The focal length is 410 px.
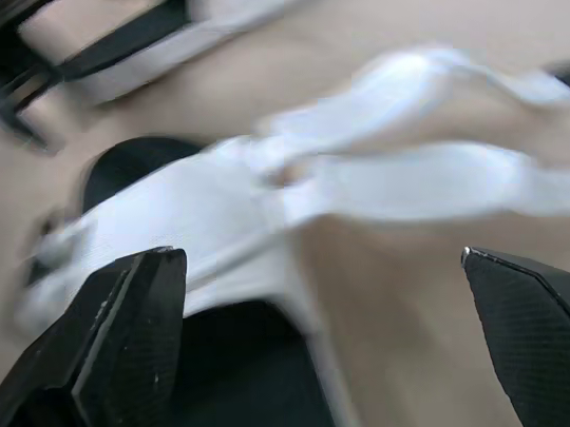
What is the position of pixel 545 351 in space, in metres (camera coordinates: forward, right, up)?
(0.070, 0.044, -0.024)

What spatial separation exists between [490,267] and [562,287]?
0.020 meters

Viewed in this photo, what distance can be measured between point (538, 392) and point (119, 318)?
0.237 feet

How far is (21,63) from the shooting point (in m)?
0.217

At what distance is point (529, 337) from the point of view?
0.074m

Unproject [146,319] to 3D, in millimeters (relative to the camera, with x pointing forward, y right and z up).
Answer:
(69, -23, -18)

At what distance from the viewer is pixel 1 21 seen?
0.667ft

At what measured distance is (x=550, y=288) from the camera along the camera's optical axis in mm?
71

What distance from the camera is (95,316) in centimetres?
6.2

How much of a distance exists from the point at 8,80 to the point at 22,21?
0.031m

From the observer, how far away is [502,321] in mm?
84

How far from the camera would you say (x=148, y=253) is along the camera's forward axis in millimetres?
82

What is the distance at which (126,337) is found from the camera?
2.43 inches

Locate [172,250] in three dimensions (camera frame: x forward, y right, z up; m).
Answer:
(0.094, -0.026, -0.009)

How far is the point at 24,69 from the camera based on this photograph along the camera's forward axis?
0.218 metres

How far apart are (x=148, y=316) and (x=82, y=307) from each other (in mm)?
11

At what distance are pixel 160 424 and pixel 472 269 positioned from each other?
3.02 inches
